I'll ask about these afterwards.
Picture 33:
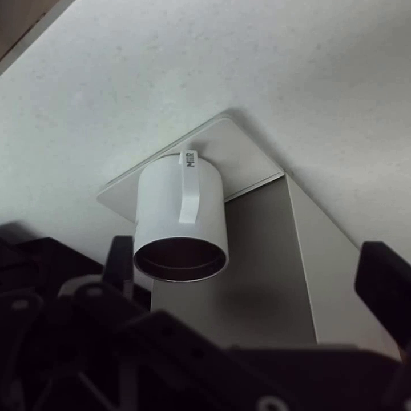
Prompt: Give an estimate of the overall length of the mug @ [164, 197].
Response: 0.126 metres.

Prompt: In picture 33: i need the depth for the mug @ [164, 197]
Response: 0.364 metres.

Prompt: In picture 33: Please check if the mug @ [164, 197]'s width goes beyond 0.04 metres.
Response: Yes.

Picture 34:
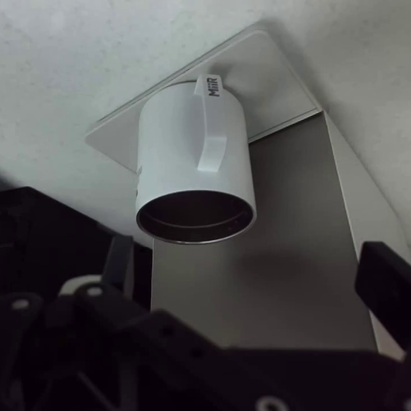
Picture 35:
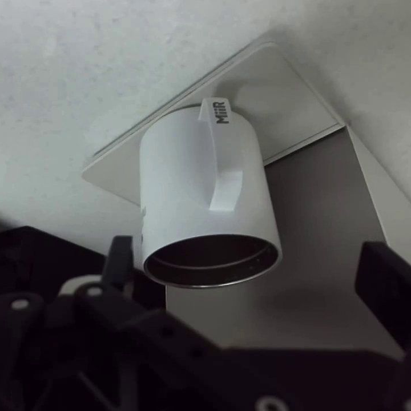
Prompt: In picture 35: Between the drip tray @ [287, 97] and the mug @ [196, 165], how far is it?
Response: 0.085 metres.

